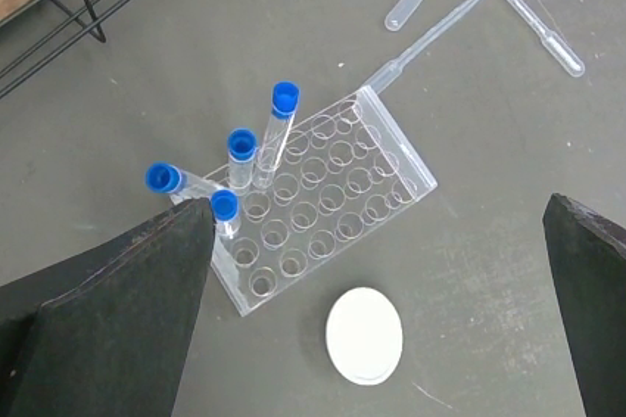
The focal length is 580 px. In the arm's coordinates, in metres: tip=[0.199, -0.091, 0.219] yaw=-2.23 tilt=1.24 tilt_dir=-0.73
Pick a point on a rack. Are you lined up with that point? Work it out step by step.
Rack: at (33, 44)
Where the gripper would land if it went straight down: (311, 293)
Gap right in the image ≈ -0.179 m
Gap up in the image ≈ 0.142 m
Image right, in the arm's axes = (cos(yaw), sin(yaw)) = (cos(-2.23), sin(-2.23)) = (-0.612, -0.790)
Image up, in the arm's axes = (-sin(yaw), cos(yaw)) = (0.790, -0.612)
Move = gap right × image right + gap up × image up = -0.179 × (-0.612, -0.790) + 0.142 × (0.790, -0.612) = (0.222, 0.055) m
Goal = tip + move = (0.199, -0.091) + (0.222, 0.055) = (0.421, -0.036) m
Length of the move = √(0.222² + 0.055²) = 0.229 m
Lined up (within 0.02 m)? 0.229 ≥ 0.02, so no
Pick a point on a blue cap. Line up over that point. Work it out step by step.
Blue cap: at (285, 100)
Where the gripper would land if it went straight down: (311, 293)
Gap right in the image ≈ -0.024 m
Gap up in the image ≈ 0.086 m
Image right, in the arm's axes = (cos(yaw), sin(yaw)) = (cos(-2.23), sin(-2.23)) = (-0.612, -0.790)
Image up, in the arm's axes = (-sin(yaw), cos(yaw)) = (0.790, -0.612)
Move = gap right × image right + gap up × image up = -0.024 × (-0.612, -0.790) + 0.086 × (0.790, -0.612) = (0.083, -0.034) m
Goal = tip + move = (0.199, -0.091) + (0.083, -0.034) = (0.282, -0.125) m
Length of the move = √(0.083² + (-0.034)²) = 0.090 m
Lined up before moving (within 0.02 m)? 0.090 ≥ 0.02, so no
